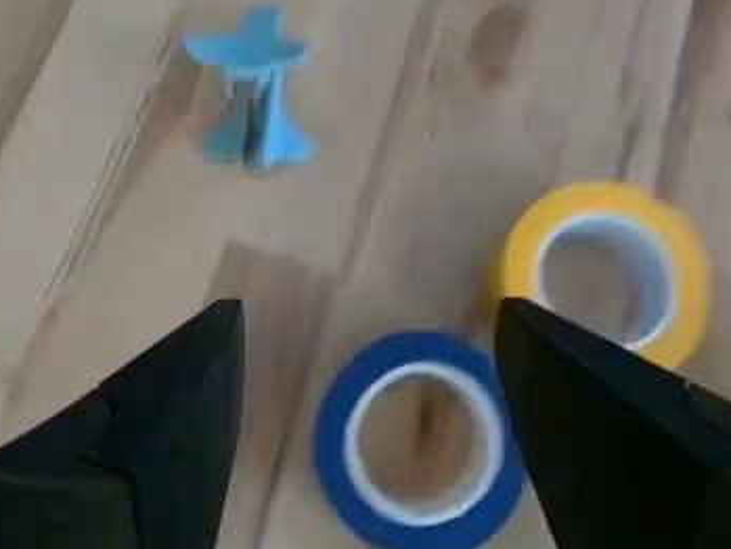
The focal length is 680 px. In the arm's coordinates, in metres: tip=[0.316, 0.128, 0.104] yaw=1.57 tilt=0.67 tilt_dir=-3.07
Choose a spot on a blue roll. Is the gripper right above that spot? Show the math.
Blue roll: at (413, 441)
Going straight down, the gripper lands at: (372, 370)
Offset right in the picture ≈ 0.013 m
Offset up in the picture ≈ -0.020 m
Picture right, in the arm's axes = (cos(yaw), sin(yaw)) = (cos(1.57), sin(1.57)) = (0.001, 1.000)
Picture up, in the arm's axes = (-sin(yaw), cos(yaw)) = (-1.000, 0.001)
Move = offset right × picture right + offset up × picture up = 0.013 × (0.001, 1.000) + (-0.020) × (-1.000, 0.001) = (0.020, 0.013) m
Target = tip + move = (0.316, 0.128) + (0.020, 0.013) = (0.336, 0.141) m
Distance to move = √(0.020² + 0.013²) = 0.024 m
Lined up (within 0.02 m)? 0.024 ≥ 0.02, so no
